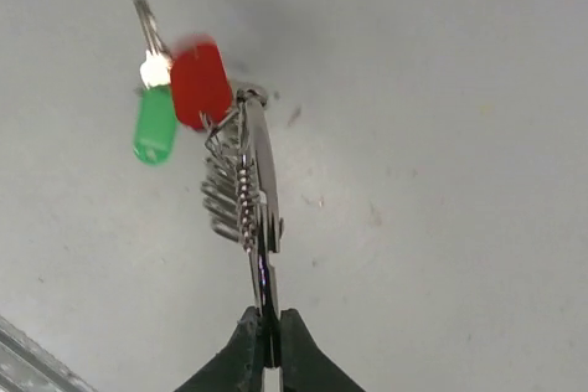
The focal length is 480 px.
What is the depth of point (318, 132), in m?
0.297
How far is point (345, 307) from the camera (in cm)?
35.0
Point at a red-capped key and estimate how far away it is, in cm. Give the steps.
Pixel: (200, 86)
Edge pixels: (172, 90), (225, 74)
Size in the image = sqrt((225 - 172)^2 + (90 - 74)^2) = 55 px
Real size: about 2.1 cm
Depth = focal length * real size / size in the image = 480 * 2.1 / 55 = 18.3 cm
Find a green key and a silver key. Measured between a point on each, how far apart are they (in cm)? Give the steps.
Green key: at (156, 124), depth: about 28.1 cm
Silver key: at (156, 65), depth: about 27.0 cm
Gap in the image plane: about 3.1 cm
Depth gap = 28.1 - 27.0 = 1.1 cm
Distance = sqrt(gap in the image plane^2 + depth gap^2) = sqrt(3.1^2 + 1.1^2) = 3.3 cm
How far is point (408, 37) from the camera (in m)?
0.280
